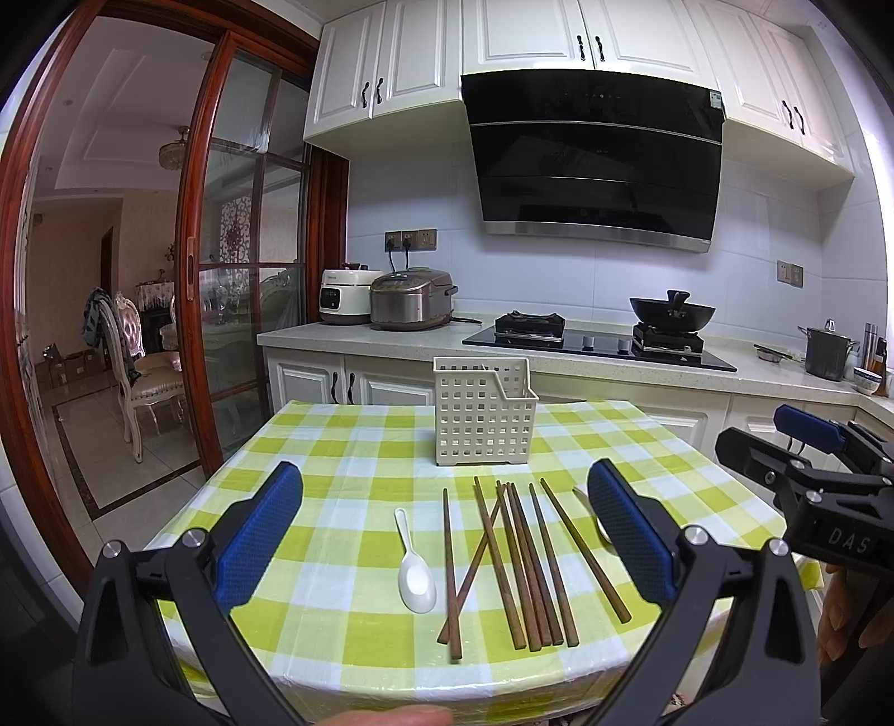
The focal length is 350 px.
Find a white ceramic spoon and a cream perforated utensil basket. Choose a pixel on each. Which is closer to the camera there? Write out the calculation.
White ceramic spoon: at (415, 570), depth ≈ 27.5 cm
Cream perforated utensil basket: at (483, 416), depth ≈ 47.8 cm
Compare the depths: 27.5 < 47.8
Closer to the camera: white ceramic spoon
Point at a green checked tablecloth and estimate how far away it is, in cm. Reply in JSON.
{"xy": [347, 469], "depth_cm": 47.7}
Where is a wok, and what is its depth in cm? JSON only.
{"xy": [673, 313], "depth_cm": 82.8}
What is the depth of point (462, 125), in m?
1.122
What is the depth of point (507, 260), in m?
1.362
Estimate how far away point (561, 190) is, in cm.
106.1
